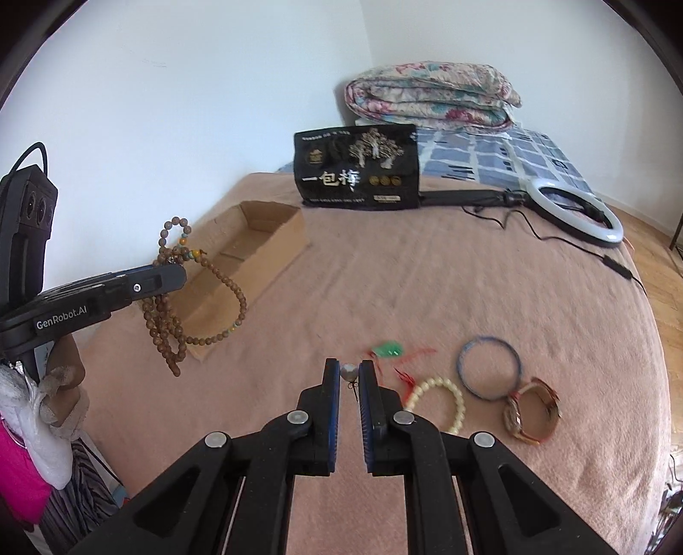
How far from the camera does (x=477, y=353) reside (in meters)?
0.232

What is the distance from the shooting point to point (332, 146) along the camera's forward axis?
17.57 inches

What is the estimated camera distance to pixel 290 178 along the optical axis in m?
0.655

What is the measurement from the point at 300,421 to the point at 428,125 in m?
1.186

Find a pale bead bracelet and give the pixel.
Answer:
(436, 402)

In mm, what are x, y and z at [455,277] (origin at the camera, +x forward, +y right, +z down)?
(313, 144, -1)

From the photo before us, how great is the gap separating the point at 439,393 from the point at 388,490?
9.9 centimetres

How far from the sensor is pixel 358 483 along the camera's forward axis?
0.546 feet

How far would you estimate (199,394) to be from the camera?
0.250 meters

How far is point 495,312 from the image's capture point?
263 mm

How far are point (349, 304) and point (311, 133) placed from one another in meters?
0.343

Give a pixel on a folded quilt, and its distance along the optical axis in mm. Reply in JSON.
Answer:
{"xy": [432, 95], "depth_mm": 851}

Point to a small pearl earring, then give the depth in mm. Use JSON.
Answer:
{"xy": [349, 373], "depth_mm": 119}

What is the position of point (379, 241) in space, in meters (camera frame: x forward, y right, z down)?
(0.392, 0.057, -0.054)

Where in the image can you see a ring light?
(574, 209)

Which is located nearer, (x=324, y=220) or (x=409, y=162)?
(x=409, y=162)

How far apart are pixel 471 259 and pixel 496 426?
0.225 m

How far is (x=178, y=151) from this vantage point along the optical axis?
0.503 m

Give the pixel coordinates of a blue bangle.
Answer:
(489, 367)

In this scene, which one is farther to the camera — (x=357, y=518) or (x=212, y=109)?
(x=212, y=109)

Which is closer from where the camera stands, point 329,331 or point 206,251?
point 329,331

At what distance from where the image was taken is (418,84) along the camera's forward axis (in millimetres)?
833

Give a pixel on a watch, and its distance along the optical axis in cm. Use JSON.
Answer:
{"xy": [531, 412], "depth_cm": 17.3}
